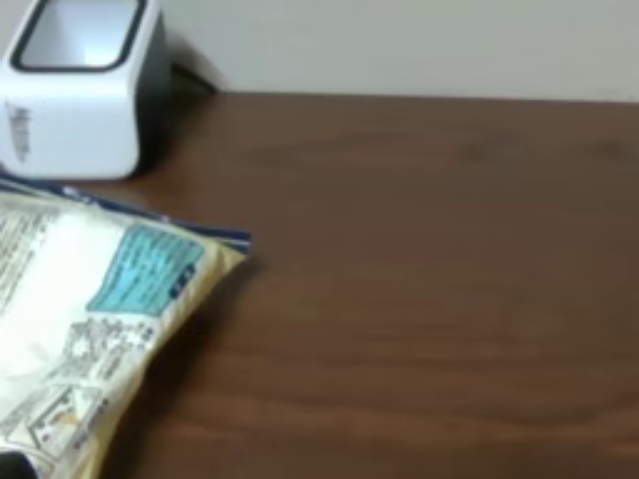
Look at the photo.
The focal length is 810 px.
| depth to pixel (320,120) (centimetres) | 57 |
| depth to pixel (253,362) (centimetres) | 37 |
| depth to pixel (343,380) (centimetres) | 35 |
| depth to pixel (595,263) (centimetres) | 41 |
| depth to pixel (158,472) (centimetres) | 32 |
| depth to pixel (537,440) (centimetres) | 31 |
